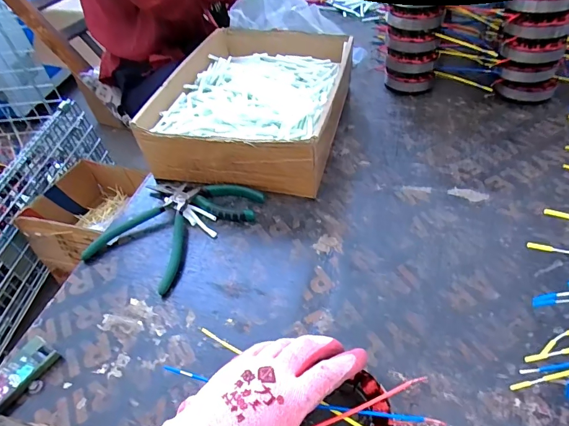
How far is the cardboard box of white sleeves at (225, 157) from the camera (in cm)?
61.2
